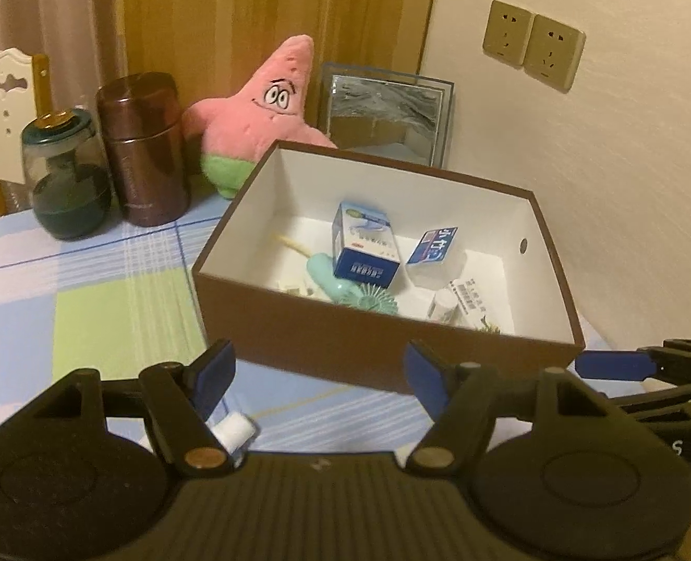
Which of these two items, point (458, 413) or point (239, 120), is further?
point (239, 120)

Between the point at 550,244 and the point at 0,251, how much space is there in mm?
720

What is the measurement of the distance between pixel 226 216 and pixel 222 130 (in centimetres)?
18.4

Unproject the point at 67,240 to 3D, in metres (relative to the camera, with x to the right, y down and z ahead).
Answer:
(-0.384, -0.049, 0.437)

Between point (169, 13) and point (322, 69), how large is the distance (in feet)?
0.84

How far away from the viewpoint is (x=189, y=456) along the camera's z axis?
0.06 metres

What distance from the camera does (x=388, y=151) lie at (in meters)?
0.62

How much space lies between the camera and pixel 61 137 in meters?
0.35

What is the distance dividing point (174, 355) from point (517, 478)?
0.37 m

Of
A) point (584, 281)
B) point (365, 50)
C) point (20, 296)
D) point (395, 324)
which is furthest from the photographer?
point (365, 50)

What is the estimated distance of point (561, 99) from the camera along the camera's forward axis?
1.376ft

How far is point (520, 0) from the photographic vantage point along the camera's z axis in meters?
0.40

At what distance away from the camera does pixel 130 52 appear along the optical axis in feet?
1.29

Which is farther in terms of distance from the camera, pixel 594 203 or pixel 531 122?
pixel 531 122

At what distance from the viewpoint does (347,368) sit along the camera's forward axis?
0.35 metres

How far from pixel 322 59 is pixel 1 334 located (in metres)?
0.60

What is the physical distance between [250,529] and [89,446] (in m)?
0.04

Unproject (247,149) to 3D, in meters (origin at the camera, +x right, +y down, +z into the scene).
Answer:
(-0.124, -0.165, 0.464)

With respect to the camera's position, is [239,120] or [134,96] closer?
[134,96]

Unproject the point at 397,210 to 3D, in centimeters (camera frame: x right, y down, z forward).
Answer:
(6.8, -9.1, 50.4)

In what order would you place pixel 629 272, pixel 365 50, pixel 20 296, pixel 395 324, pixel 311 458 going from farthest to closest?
pixel 365 50 → pixel 629 272 → pixel 20 296 → pixel 395 324 → pixel 311 458

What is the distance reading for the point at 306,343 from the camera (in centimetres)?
32.8

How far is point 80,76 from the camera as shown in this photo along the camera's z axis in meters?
0.95
